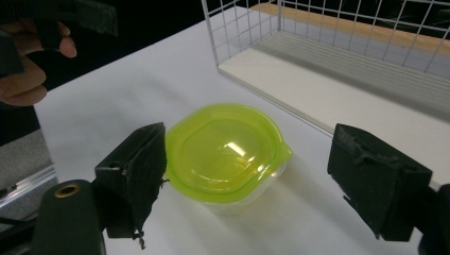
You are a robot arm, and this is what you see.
open gripper how much for the lime-green lid at pixel x=227, y=148, in centimeters? Tell me briefly.
Something like 9.9 cm.

